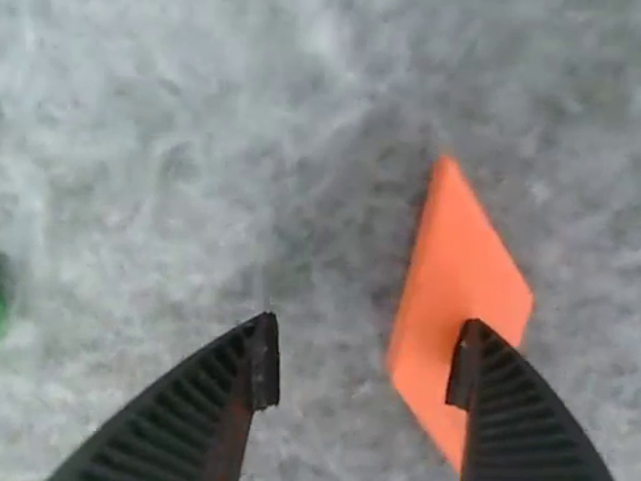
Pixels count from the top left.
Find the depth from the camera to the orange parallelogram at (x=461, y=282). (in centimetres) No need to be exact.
13 centimetres
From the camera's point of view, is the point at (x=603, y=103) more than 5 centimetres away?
Yes
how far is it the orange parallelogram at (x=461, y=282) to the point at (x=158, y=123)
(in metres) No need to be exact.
0.07 metres
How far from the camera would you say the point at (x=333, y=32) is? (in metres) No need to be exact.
0.11 metres
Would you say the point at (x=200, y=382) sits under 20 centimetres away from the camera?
Yes
